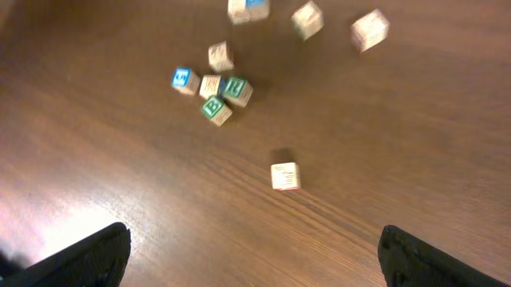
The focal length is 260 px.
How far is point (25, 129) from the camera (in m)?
0.56
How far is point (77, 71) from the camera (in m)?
0.56
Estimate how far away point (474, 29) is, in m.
0.33
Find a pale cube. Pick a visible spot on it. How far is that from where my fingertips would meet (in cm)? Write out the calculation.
Where the fingertips would meet: pixel (252, 237), depth ≈ 9.5 cm
Pale cube: pixel (370, 28), depth ≈ 33.8 cm
Ahead = object depth - fingertip depth = 33.8 - 9.5 = 24.3 cm
Right of the fingertips ≈ 15.4 cm
Down from the fingertips ≈ -18.5 cm
Distance = sqrt(ahead^2 + right^2 + down^2) = sqrt(24.3^2 + 15.4^2 + (-18.5)^2) = 34.2 cm
